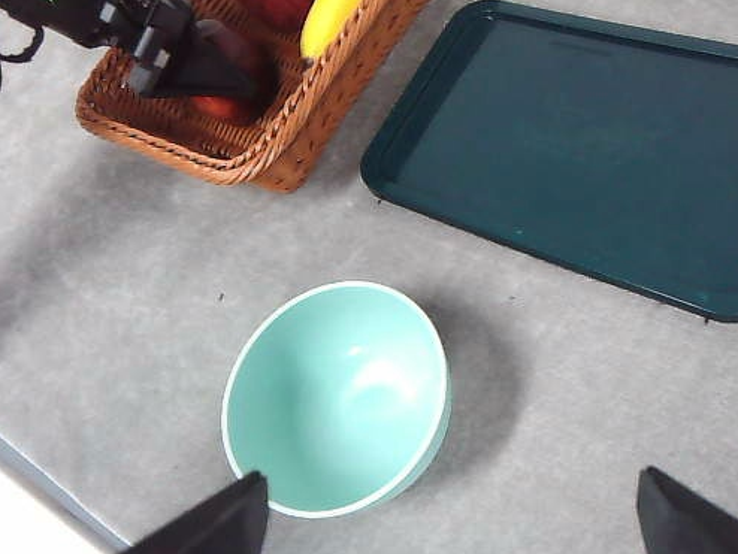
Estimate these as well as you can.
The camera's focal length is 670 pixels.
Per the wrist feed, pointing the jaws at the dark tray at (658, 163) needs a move up.
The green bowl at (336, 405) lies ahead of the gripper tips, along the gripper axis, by 23.0 cm.
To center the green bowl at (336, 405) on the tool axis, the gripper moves 6.5 cm to the left and 10.3 cm down.
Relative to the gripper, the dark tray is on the right.
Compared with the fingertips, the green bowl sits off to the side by 6.5 cm to the left.
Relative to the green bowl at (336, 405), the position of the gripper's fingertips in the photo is lower.
